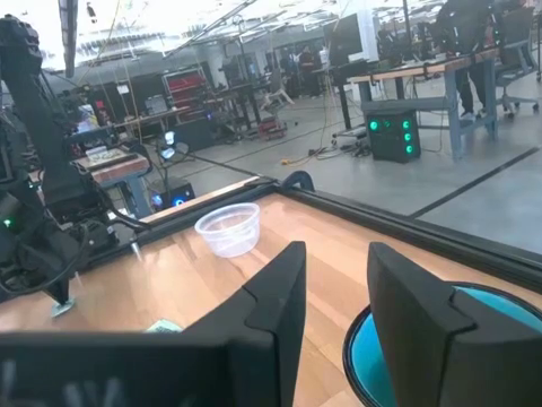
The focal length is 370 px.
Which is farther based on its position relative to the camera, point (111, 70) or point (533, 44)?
point (111, 70)

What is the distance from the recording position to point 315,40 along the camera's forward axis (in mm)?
4719

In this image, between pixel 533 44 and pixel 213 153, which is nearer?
pixel 533 44

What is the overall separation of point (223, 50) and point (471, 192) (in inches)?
139.18

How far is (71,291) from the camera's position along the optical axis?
642mm

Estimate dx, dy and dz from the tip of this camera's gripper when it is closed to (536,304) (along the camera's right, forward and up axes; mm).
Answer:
(226, 207, -75)

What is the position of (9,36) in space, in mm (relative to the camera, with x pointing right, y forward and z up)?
(-382, 572, 245)

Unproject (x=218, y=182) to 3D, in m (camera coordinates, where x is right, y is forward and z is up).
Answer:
(-0.500, 3.625, 0.204)

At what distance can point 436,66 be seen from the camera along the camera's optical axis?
98.58 inches

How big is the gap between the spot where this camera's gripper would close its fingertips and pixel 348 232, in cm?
46.7

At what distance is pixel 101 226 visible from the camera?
682mm

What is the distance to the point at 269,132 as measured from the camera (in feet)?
15.912

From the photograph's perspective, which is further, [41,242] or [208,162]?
[208,162]

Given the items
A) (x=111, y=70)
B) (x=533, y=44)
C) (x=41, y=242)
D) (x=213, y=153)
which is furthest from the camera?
(x=213, y=153)

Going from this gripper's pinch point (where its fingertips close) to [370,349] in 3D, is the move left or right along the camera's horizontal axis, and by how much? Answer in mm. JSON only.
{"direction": "right", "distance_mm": 36}

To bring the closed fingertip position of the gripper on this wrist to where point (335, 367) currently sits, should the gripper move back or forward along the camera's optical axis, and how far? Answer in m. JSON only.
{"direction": "forward", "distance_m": 0.210}

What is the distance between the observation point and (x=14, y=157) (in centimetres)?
45.9

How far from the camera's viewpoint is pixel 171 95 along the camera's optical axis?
4629mm

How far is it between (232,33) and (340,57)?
1.740 metres

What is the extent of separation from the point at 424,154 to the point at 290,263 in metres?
3.741

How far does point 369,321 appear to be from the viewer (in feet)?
0.729

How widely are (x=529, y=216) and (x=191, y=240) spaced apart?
6.634ft

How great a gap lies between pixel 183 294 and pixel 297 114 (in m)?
4.592

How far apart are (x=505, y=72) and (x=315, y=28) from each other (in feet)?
7.699

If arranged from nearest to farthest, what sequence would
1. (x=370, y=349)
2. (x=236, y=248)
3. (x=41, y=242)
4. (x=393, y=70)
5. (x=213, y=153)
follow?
(x=370, y=349) < (x=41, y=242) < (x=236, y=248) < (x=393, y=70) < (x=213, y=153)

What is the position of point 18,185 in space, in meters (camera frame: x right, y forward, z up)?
(-0.299, 0.462, 0.021)

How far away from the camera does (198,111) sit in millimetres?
4745
